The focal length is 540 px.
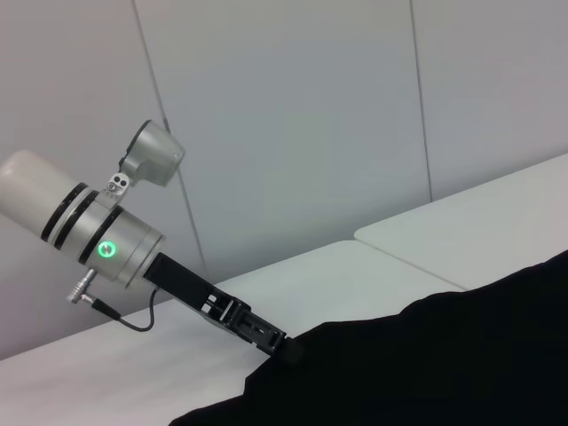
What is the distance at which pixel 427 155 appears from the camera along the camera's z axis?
88.4 cm

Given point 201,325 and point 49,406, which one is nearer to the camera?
point 49,406

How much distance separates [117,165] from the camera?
720 millimetres

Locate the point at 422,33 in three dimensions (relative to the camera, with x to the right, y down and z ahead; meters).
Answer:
(0.204, -0.278, 0.826)

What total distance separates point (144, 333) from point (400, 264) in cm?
32.3

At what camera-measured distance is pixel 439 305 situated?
1.827ft

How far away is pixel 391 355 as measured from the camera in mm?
488

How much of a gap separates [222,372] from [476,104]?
0.621 m

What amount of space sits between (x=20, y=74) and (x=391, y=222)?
540mm

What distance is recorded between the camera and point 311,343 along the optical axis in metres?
0.536

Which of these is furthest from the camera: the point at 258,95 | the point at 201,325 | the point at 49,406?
the point at 258,95

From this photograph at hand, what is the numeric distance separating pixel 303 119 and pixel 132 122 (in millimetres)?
241

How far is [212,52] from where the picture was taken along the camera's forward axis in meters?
0.723

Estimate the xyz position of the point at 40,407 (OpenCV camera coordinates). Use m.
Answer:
(-0.244, 0.189, 0.533)

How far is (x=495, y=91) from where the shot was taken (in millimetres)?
898

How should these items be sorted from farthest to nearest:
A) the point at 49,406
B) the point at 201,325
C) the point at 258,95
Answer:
1. the point at 258,95
2. the point at 201,325
3. the point at 49,406

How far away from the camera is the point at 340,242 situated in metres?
0.789

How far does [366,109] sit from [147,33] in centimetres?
33.5

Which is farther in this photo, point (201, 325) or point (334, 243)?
point (334, 243)

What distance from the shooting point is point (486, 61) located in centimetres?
87.8

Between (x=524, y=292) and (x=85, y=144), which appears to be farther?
(x=85, y=144)

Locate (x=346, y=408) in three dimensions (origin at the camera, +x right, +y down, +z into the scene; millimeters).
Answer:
(46, 155, 432)

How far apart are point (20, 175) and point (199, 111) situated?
0.361 meters
